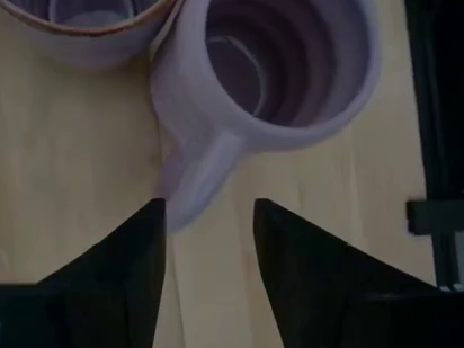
How far away from the fingertips is the purple mug @ 253,6?
Answer:
11.4 cm
